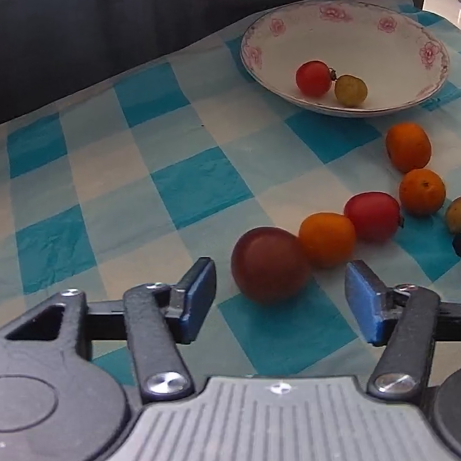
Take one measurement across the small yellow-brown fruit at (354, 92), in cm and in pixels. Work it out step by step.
Real span ≈ 2.7 cm
Edge pixels: (334, 86), (366, 97)
Span in pixels = √((366 - 334)² + (97 - 86)²) = 34 px
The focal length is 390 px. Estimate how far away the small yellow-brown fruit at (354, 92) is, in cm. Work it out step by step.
Depth = focal length · real span / span in pixels = 390 · 2.7 / 34 = 31.0 cm
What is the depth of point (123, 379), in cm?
17.2
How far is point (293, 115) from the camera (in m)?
0.313
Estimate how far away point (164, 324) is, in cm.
8.3
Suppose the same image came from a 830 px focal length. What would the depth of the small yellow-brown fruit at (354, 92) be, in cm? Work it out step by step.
Depth = focal length · real span / span in pixels = 830 · 2.7 / 34 = 65.9 cm
